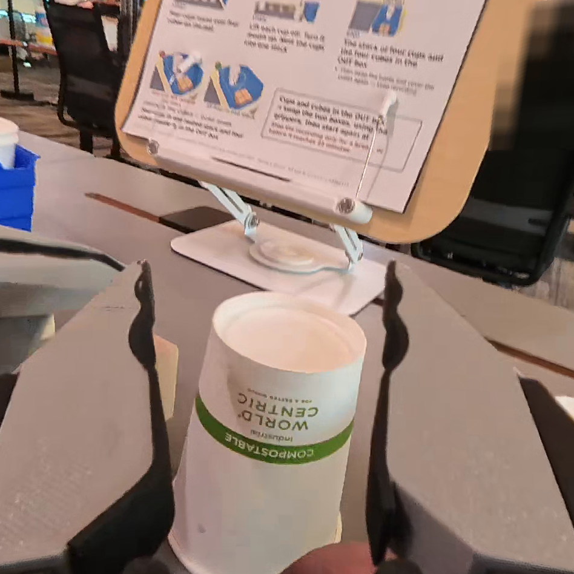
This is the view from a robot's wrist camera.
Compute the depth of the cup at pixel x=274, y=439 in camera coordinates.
The camera is 17.9 centimeters from the cup at pixel x=274, y=439.
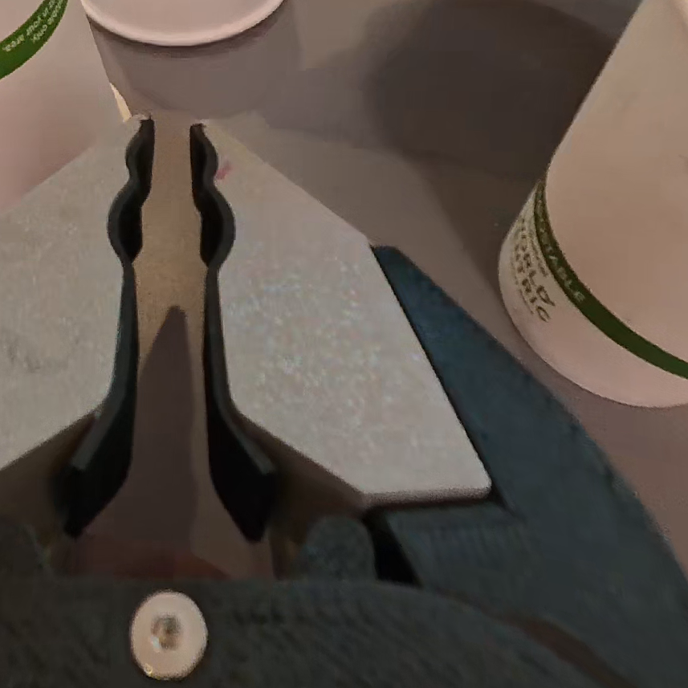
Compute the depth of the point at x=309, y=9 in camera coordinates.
The camera is 22.9 centimeters from the point at x=309, y=9.
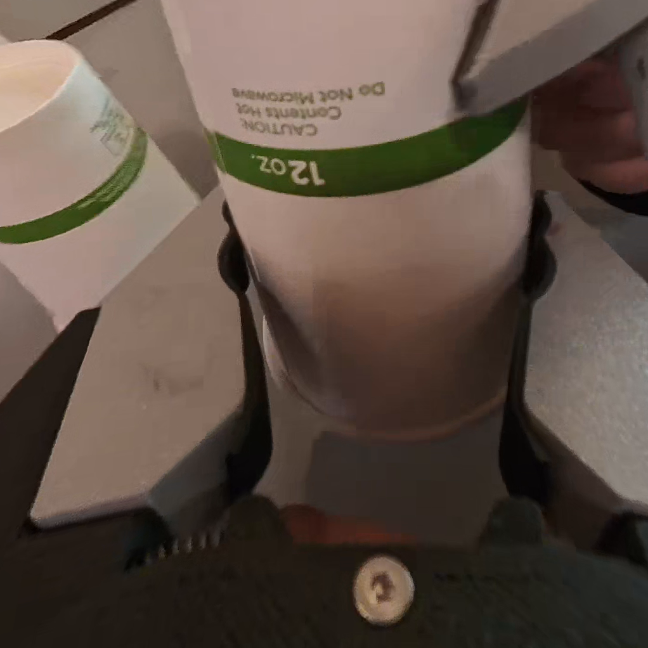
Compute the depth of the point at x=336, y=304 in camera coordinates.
The camera is 10.0 centimeters from the point at x=336, y=304.
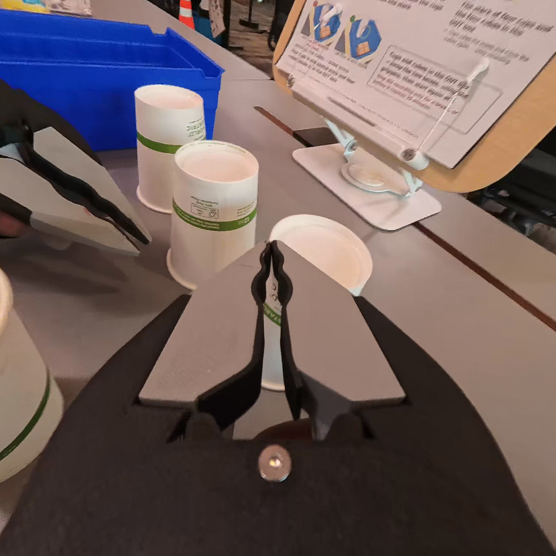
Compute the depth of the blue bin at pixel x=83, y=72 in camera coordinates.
The camera is 29.3 centimeters from the blue bin at pixel x=83, y=72.
